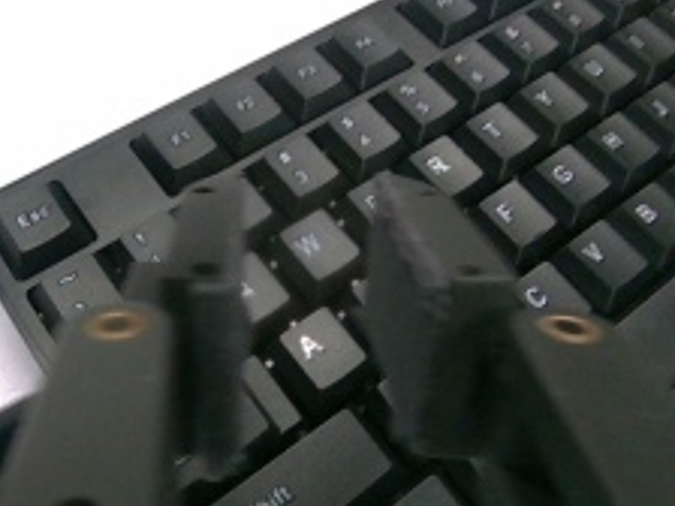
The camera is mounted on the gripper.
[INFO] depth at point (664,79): 19.0 centimetres
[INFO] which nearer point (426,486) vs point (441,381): point (441,381)
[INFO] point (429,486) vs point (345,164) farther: point (345,164)
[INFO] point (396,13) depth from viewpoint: 18.6 centimetres
